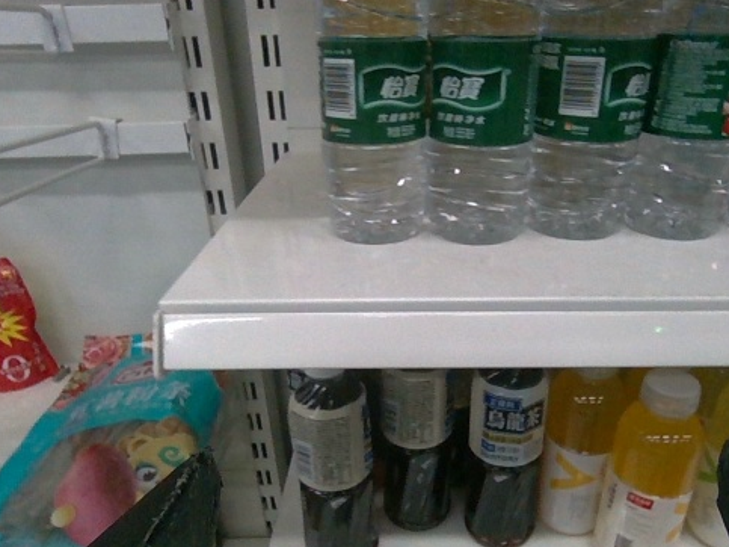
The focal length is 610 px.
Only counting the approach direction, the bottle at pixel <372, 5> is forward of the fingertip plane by 29 centimeters.
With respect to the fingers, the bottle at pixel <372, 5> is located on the left.
